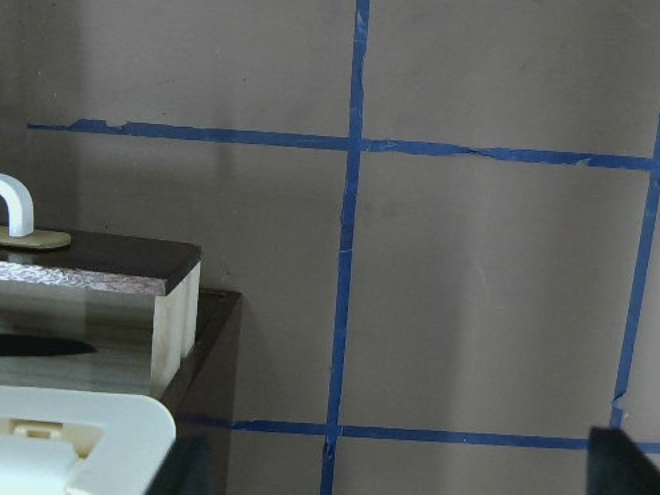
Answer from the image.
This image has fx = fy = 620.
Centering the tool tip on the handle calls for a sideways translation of 21.1 cm to the left.
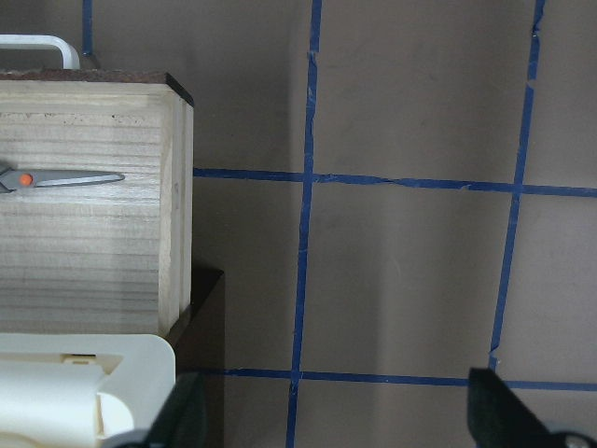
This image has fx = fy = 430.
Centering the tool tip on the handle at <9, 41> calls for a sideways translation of 23.7 cm to the left.
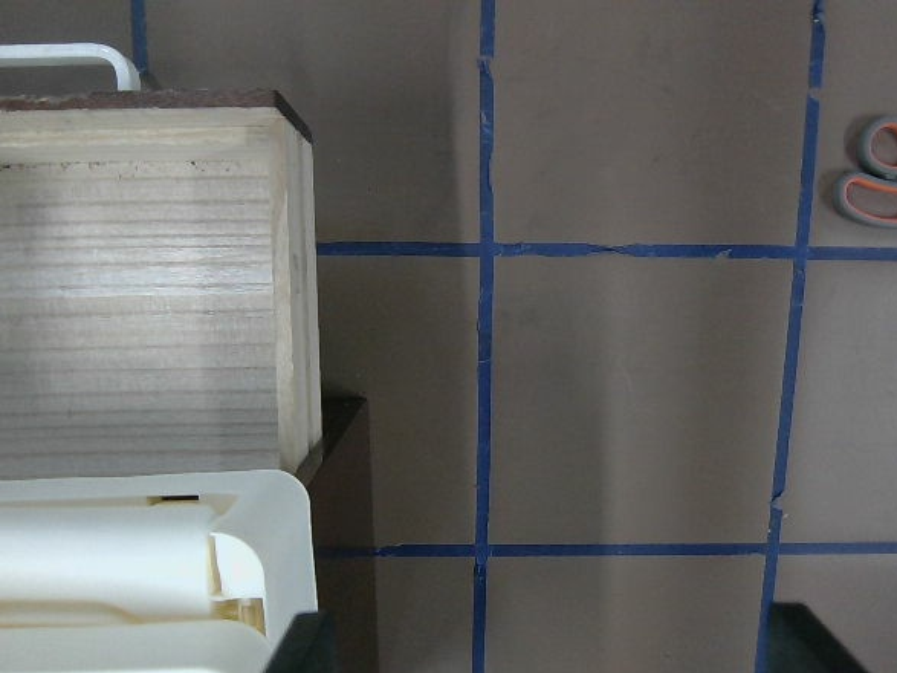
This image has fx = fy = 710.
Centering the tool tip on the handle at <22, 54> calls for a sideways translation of 25.7 cm to the left.
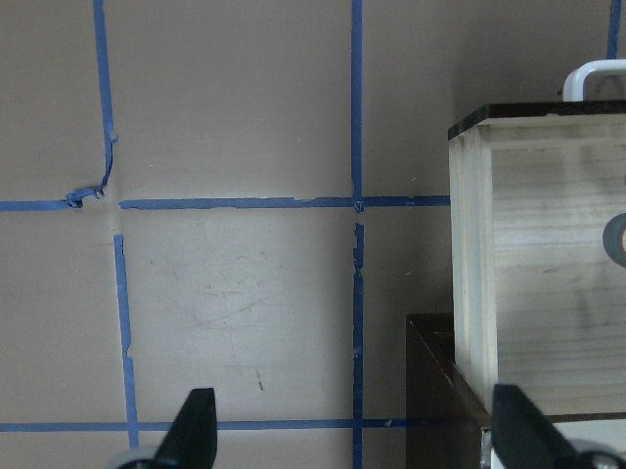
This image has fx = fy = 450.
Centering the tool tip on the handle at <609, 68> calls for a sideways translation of 18.6 cm to the right.
